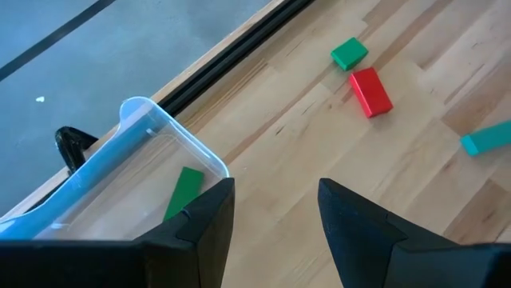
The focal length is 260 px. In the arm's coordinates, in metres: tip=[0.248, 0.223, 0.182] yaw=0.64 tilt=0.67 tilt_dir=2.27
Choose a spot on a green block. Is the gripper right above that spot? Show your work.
Green block: at (184, 192)
Spot straight below the gripper: (275, 217)
Gap right in the picture ~ -0.103 m
Gap up in the picture ~ 0.028 m
Picture right, in the arm's axes = (cos(yaw), sin(yaw)) = (cos(0.64), sin(0.64)) = (0.802, 0.597)
Picture up, in the arm's axes = (-sin(yaw), cos(yaw)) = (-0.597, 0.802)
Move = gap right * picture right + gap up * picture up = -0.103 * (0.802, 0.597) + 0.028 * (-0.597, 0.802) = (-0.099, -0.039) m
Target = tip + move = (0.248, 0.223) + (-0.099, -0.039) = (0.149, 0.184) m
Distance to move = sqrt((-0.099)**2 + (-0.039)**2) = 0.106 m
Lined up (within 0.02 m)? 0.106 >= 0.02, so no
